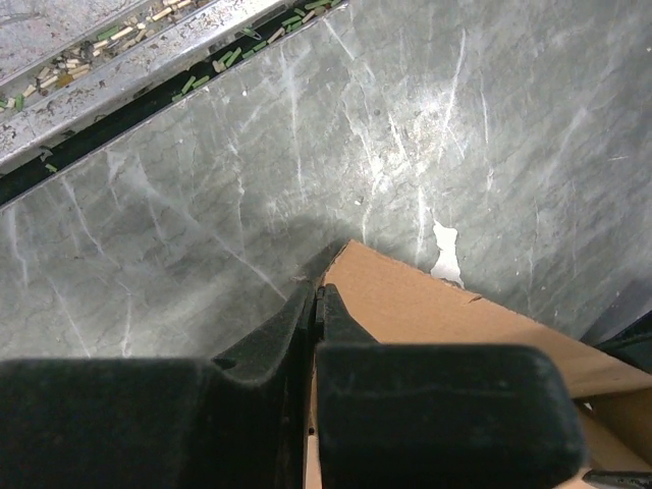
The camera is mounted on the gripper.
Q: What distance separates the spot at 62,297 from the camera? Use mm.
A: 160 mm, roughly.
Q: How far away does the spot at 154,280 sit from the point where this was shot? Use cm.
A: 16.7 cm.
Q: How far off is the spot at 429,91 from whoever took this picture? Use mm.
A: Approximately 164 mm.
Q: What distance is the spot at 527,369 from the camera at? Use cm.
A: About 3.3 cm from the camera.
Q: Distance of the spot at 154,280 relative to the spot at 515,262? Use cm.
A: I'd say 18.2 cm.
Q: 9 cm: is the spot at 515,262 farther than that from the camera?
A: Yep
